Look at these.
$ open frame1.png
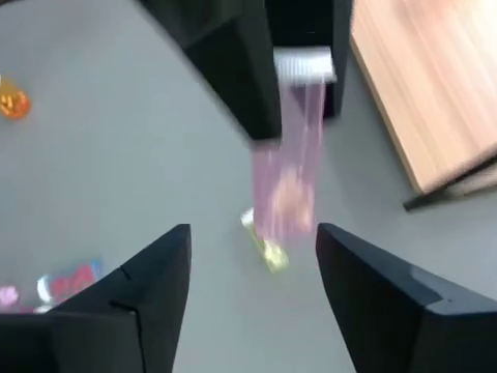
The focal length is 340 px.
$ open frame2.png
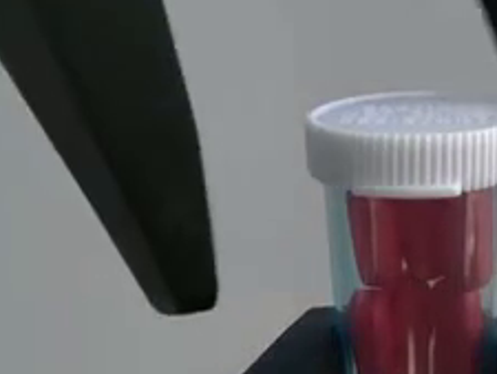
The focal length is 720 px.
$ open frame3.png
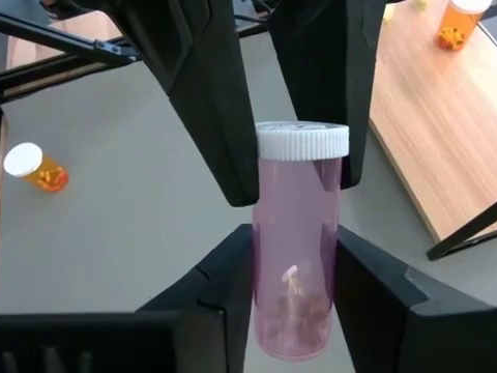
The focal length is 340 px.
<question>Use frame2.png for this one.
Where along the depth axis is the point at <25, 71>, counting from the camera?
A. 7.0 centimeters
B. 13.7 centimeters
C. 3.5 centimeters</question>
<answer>A</answer>
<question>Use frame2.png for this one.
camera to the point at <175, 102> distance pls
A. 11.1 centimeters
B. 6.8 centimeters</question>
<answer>B</answer>
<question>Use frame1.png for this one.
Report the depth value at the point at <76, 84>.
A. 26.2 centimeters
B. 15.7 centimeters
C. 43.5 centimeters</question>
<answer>C</answer>
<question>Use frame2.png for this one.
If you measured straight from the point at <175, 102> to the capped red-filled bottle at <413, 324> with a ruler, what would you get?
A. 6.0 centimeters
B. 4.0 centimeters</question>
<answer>B</answer>
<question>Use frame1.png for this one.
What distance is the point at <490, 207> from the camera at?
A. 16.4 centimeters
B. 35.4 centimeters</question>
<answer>B</answer>
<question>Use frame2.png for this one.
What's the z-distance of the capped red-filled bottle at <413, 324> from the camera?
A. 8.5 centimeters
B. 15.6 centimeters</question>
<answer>A</answer>
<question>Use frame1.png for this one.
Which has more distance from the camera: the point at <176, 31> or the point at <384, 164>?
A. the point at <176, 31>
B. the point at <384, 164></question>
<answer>B</answer>
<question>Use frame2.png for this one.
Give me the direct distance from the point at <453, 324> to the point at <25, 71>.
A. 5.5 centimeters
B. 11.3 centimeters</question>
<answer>A</answer>
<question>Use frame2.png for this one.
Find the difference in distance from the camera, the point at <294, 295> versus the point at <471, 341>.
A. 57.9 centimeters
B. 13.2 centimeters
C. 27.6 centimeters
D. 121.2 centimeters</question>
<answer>C</answer>
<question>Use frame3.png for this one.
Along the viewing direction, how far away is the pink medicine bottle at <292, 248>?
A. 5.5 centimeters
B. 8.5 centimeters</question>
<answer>B</answer>
